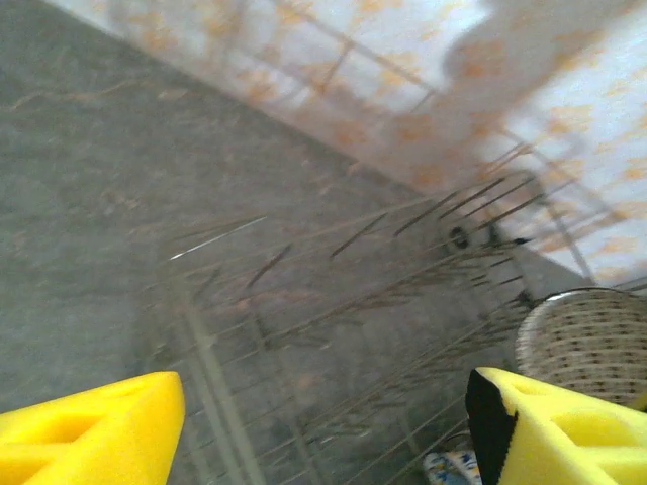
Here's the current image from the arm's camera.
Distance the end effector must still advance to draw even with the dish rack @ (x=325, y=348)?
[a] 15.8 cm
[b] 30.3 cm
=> [b] 30.3 cm
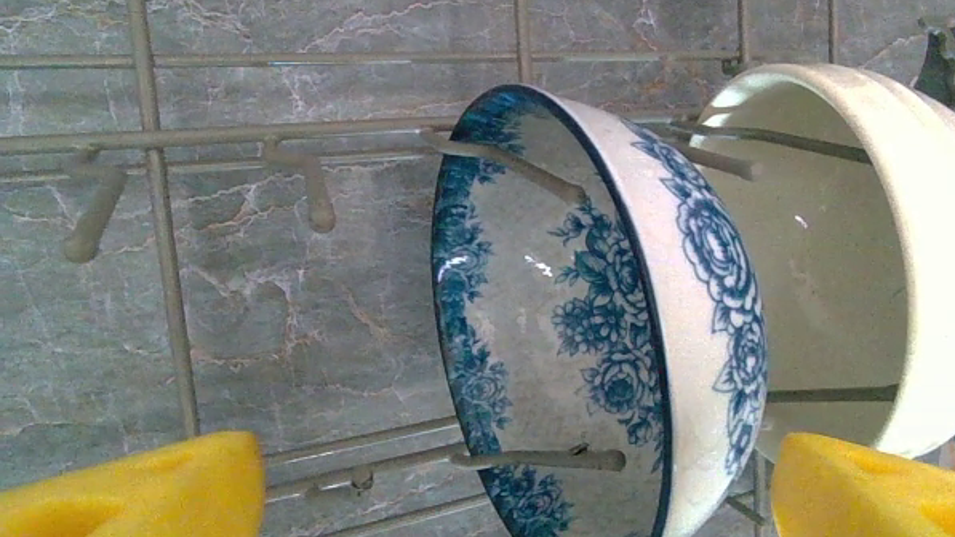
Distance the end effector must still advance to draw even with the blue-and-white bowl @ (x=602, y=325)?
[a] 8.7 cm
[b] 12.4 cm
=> [a] 8.7 cm
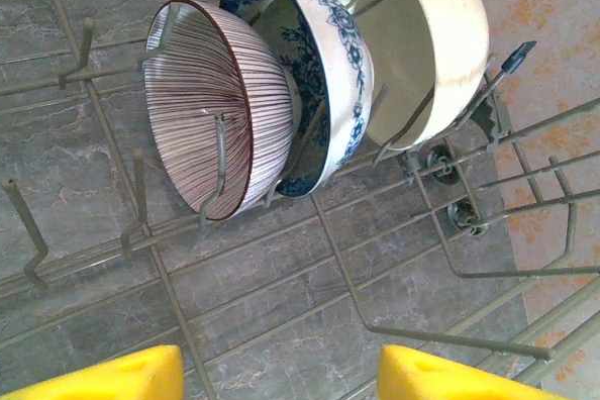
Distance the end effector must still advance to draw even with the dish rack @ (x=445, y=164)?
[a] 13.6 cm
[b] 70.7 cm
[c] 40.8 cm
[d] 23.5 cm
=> [d] 23.5 cm
